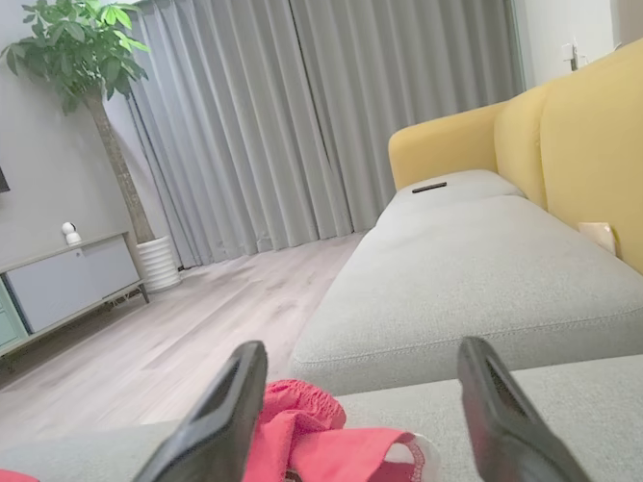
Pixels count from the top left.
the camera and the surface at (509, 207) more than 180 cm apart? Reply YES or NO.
NO

